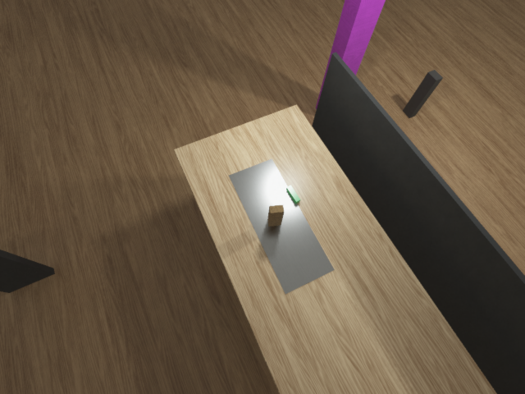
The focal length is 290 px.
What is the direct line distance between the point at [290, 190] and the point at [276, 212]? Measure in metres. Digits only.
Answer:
0.20
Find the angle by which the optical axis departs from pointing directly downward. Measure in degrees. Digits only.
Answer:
26
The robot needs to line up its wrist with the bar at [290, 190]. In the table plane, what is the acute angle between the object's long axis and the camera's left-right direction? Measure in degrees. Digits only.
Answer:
61
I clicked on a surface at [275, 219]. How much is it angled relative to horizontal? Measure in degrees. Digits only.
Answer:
90
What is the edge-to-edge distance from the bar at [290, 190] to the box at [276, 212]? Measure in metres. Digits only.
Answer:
0.09
